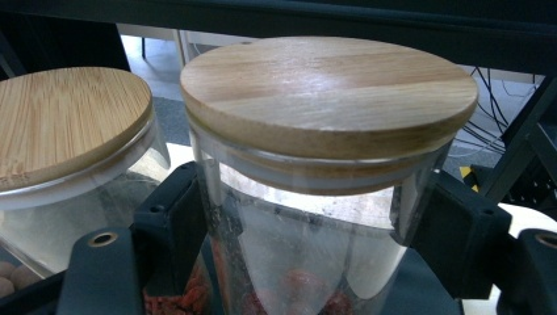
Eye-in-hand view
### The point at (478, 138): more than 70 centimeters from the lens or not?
yes

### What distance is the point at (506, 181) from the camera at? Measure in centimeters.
17.3 centimeters

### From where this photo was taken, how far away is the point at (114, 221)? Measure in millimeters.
100 millimeters

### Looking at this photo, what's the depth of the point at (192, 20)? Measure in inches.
6.6 inches

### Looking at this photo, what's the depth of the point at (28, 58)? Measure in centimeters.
114.6 centimeters

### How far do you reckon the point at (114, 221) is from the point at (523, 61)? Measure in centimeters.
18.7 centimeters

